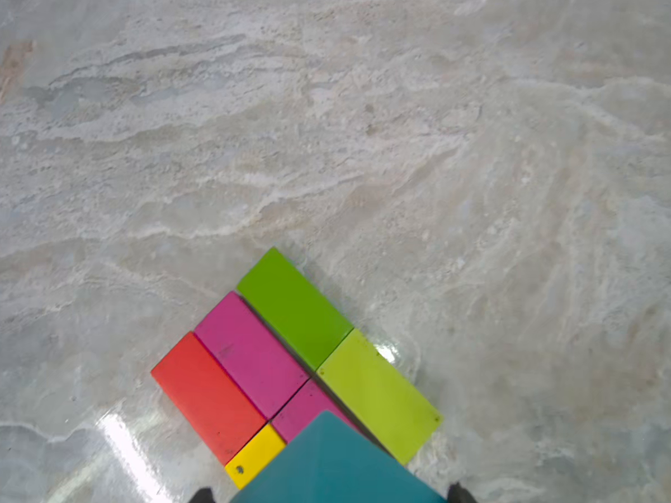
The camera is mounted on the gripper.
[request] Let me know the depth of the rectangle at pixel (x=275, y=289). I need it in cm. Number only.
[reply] 20.0
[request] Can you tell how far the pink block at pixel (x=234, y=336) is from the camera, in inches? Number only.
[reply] 7.7
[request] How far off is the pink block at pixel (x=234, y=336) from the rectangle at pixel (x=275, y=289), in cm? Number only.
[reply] 3.1
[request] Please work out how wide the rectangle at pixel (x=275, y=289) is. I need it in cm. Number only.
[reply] 3.0
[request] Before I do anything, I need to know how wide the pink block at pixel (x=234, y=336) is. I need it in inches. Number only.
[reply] 1.2
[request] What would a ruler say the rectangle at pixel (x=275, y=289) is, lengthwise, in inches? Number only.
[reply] 2.3
